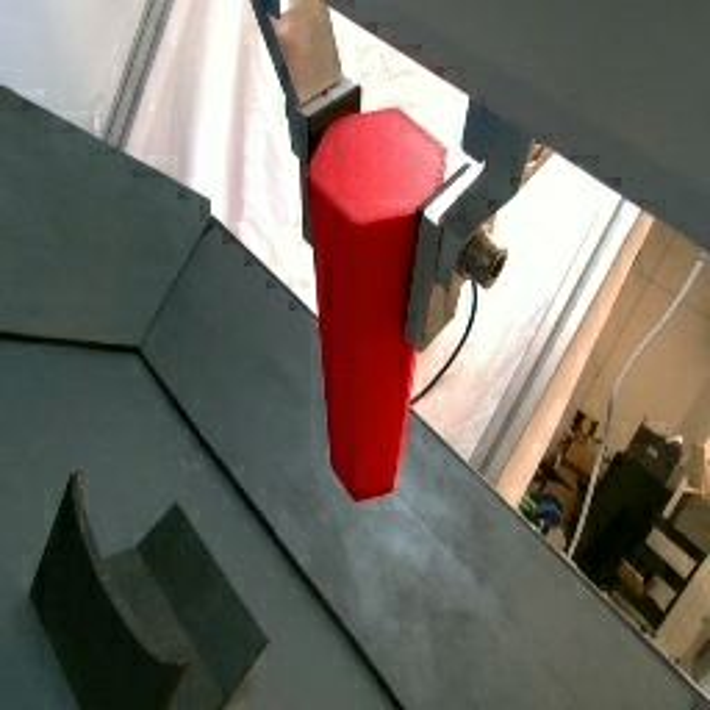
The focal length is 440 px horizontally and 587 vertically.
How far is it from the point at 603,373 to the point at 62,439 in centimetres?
569.0

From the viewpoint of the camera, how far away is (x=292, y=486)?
1.620ft

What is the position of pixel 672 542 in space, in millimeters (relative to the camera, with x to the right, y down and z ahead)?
(2855, 1212, 3766)

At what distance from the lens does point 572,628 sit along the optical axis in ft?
1.416

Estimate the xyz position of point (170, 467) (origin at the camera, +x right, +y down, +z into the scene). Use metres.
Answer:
(-0.187, 0.087, 0.461)

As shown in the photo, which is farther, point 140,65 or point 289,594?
point 140,65

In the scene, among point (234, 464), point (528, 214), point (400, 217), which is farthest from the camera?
point (528, 214)

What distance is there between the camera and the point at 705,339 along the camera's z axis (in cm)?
453.0

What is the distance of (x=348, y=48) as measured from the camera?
76.0 centimetres

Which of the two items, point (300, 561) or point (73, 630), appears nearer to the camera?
point (73, 630)

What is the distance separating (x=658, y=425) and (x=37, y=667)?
530.7 centimetres

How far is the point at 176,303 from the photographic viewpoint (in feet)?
2.053

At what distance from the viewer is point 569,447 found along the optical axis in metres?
4.911

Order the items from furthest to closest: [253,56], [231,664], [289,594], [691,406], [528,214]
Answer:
1. [691,406]
2. [253,56]
3. [528,214]
4. [289,594]
5. [231,664]

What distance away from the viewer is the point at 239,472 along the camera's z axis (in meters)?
0.499

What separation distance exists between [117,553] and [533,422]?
0.477 m

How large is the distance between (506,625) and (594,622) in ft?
0.303

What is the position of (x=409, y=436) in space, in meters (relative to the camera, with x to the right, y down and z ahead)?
(0.076, 0.072, 0.531)

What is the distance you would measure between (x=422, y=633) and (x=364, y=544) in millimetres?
87

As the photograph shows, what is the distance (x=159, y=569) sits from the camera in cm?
34.2

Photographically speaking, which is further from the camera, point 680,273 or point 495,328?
point 680,273

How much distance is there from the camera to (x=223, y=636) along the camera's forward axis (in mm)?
319

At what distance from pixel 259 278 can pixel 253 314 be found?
0.055 meters
